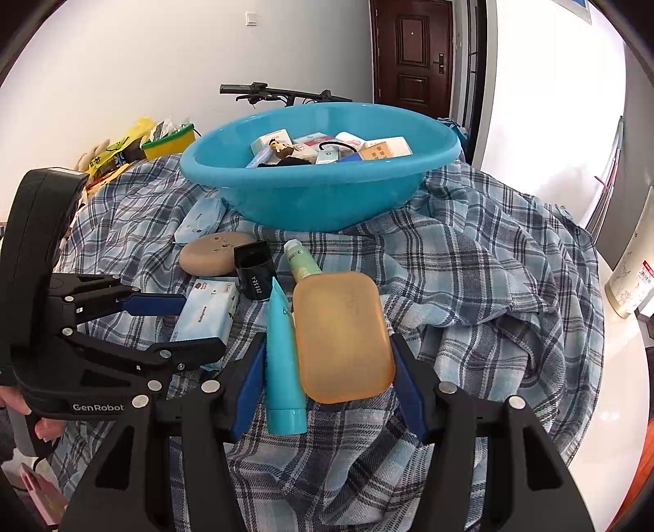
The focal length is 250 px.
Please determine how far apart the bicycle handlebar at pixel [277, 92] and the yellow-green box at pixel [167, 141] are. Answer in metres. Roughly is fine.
I'd say 0.42 metres.

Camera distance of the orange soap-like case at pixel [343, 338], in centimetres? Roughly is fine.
About 11 centimetres from the camera.

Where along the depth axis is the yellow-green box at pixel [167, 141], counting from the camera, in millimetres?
Around 449 millimetres.

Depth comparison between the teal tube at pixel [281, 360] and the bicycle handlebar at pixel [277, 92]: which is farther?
The more distant is the bicycle handlebar.

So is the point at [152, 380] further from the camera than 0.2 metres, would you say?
No

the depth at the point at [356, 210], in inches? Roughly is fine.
Around 9 inches.

